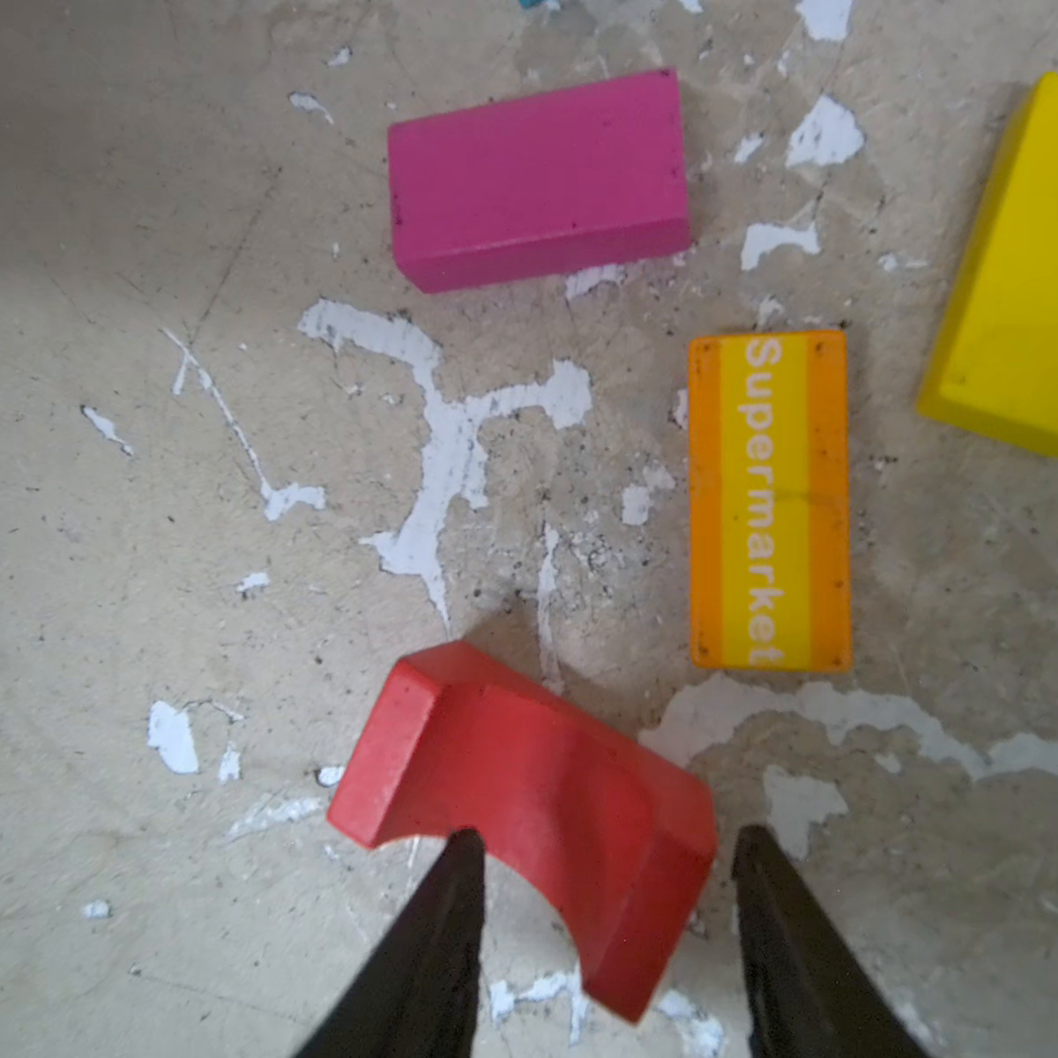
The real-world length of the pink block at pixel (539, 185) comes to approximately 6 cm.
The vector from the red arch block at pixel (480, 751) to the yellow bar at pixel (1044, 321) has a length of 12 cm.
The distance from the camera to the yellow bar at pixel (1044, 321) is 10 cm.
